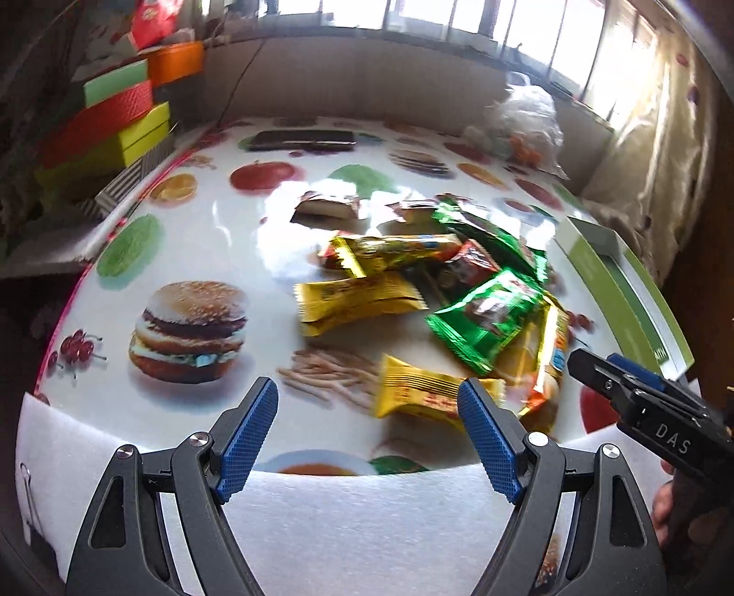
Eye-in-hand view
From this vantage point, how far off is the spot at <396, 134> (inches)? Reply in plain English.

From where the picture was taken, the spot at <396, 134> is about 17.9in away.

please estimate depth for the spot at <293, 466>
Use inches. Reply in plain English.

Along the camera's viewing axis, the spot at <293, 466> is 5.0in out.

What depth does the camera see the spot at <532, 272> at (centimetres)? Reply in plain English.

The spot at <532, 272> appears at a camera distance of 23.7cm.

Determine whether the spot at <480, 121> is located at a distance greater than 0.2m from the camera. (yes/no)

yes

